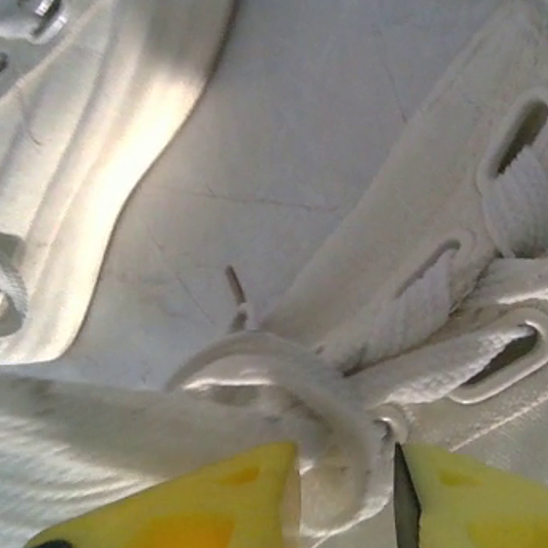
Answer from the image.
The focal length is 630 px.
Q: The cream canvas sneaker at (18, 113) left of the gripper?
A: yes
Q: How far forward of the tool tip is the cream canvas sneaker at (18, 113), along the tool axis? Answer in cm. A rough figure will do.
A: 16
